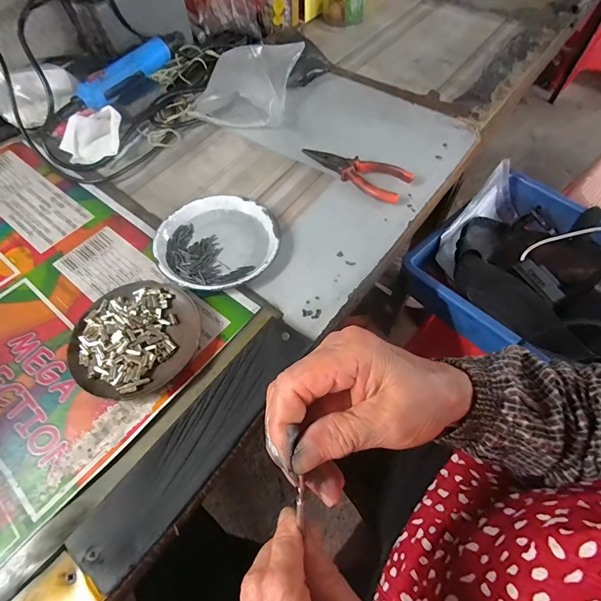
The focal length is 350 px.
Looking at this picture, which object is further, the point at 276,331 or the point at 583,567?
the point at 276,331

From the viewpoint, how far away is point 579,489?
25.1cm

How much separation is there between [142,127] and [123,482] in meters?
0.47

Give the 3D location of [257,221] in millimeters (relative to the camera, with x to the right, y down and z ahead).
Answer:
(-50, -92, 404)

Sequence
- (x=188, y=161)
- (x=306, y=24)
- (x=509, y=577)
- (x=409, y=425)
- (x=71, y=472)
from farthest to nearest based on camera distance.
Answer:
(x=306, y=24) > (x=188, y=161) > (x=71, y=472) > (x=509, y=577) > (x=409, y=425)

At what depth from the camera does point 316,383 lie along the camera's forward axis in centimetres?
17.4

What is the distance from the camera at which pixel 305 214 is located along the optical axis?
16.58 inches

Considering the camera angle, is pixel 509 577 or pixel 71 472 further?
pixel 71 472

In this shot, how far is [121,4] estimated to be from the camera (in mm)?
514

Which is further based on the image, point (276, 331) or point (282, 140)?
point (282, 140)

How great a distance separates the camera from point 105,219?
415mm

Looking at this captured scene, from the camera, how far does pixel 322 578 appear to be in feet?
0.58

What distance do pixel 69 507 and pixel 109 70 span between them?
20.74 inches

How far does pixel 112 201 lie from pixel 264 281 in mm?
229

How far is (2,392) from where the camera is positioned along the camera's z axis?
30.8cm

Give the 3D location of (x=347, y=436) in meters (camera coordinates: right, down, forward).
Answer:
(0.024, 0.068, 0.173)

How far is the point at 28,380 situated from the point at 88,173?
0.28m

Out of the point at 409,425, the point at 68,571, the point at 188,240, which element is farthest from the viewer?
the point at 188,240

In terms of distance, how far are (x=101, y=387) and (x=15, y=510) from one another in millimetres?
101

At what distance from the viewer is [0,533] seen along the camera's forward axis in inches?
9.94

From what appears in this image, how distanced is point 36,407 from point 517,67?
2.800 ft

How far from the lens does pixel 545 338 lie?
449 mm

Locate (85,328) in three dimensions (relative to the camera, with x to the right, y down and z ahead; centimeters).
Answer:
(-19.6, 2.6, 31.7)
